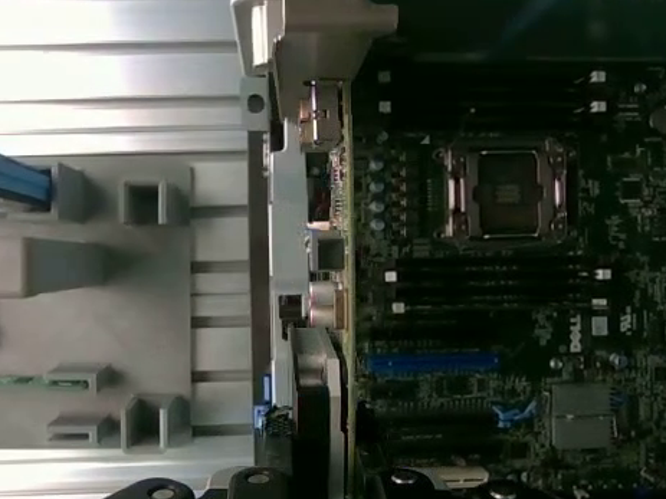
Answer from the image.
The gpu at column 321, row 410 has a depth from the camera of 13.4 centimetres.
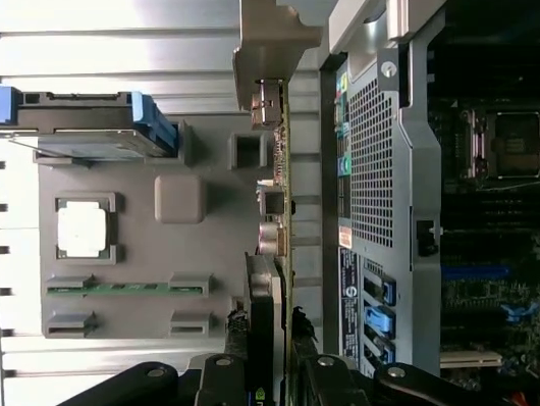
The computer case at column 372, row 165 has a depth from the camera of 28.8 centimetres.
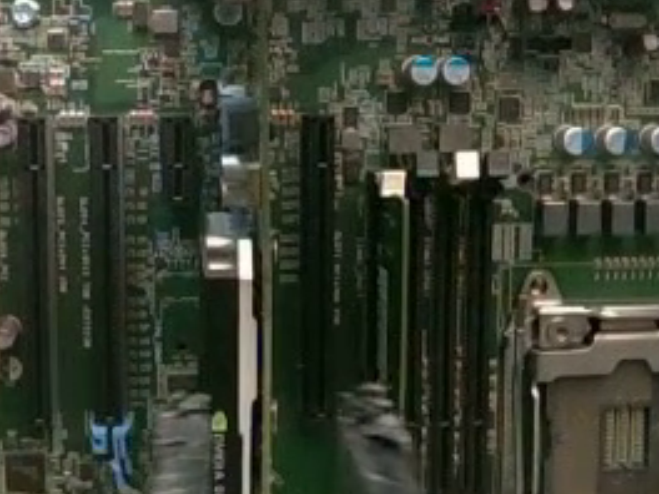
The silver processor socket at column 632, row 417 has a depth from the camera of 31.7 centimetres.
